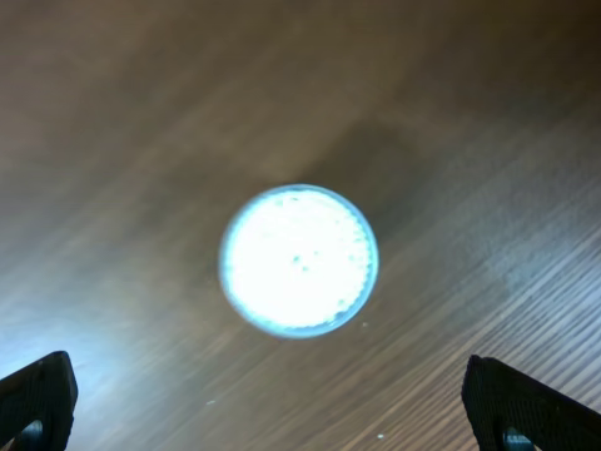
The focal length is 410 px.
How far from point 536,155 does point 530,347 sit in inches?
5.49

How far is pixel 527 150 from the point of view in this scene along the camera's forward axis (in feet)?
0.963

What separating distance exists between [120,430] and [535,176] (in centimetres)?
35.8

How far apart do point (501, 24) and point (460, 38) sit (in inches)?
1.18

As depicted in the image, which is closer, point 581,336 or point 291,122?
point 291,122

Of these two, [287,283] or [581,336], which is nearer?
[287,283]

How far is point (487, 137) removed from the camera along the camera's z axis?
0.292 m

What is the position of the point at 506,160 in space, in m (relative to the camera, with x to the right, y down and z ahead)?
(0.145, -0.046, 0.294)

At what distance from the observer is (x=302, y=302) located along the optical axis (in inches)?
8.50

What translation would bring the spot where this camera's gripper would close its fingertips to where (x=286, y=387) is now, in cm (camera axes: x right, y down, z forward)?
(-0.6, 8.6, 20.7)

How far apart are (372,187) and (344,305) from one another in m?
0.106

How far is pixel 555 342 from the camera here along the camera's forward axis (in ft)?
1.006

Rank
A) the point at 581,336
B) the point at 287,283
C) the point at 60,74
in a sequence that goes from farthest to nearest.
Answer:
the point at 581,336
the point at 60,74
the point at 287,283

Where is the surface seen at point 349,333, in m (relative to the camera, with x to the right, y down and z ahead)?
(0.036, 0.079, 0.300)

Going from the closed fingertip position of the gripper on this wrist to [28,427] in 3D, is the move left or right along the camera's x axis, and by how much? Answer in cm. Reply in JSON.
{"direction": "left", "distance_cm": 4.7}

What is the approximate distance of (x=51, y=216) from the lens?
0.933 feet

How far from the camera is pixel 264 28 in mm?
279

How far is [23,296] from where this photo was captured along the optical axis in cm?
28.8

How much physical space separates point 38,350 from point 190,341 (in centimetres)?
11.6

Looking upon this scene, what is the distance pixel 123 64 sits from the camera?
27.7 centimetres

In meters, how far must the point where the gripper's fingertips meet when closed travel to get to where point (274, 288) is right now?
0.121

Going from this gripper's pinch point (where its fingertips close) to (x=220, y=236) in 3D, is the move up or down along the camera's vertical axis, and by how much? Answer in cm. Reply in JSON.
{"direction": "up", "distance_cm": 2.7}

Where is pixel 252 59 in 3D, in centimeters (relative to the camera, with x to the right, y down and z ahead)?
(-3.4, -11.6, 28.1)

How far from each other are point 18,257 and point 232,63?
0.210m

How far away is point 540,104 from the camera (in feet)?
0.955

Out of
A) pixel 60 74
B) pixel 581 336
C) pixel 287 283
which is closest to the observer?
pixel 287 283
